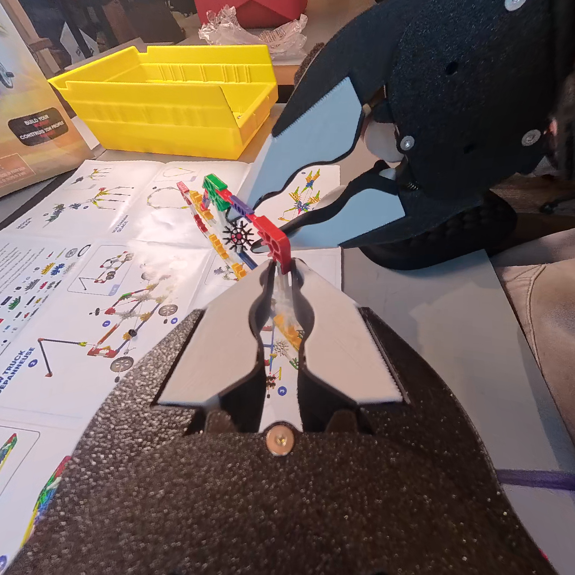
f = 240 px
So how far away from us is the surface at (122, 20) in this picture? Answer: I'd say 220.5 cm.
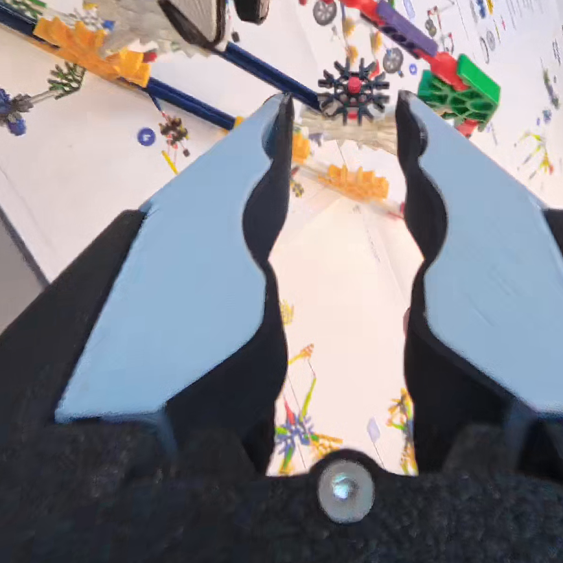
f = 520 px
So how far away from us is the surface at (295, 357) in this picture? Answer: I'd say 26.0 cm.
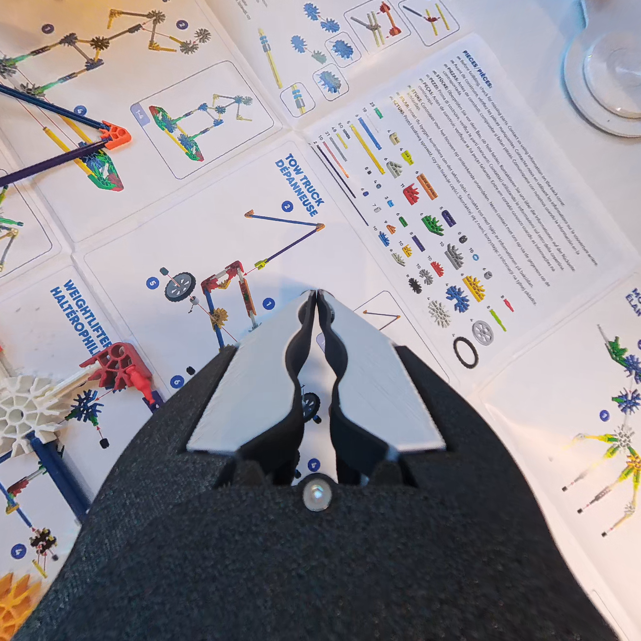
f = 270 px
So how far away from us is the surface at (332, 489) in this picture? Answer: I'd say 5.3 cm.
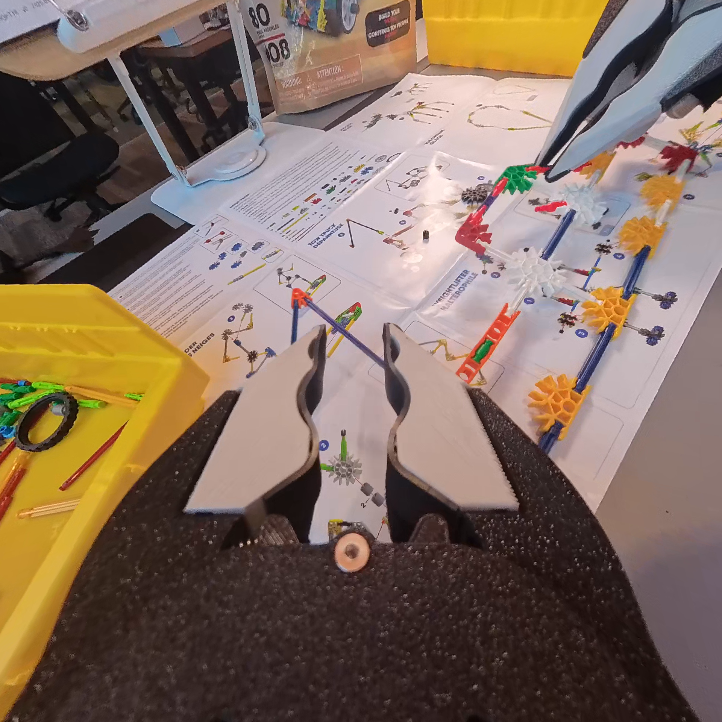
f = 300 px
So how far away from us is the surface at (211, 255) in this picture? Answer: I'd say 31.5 cm.
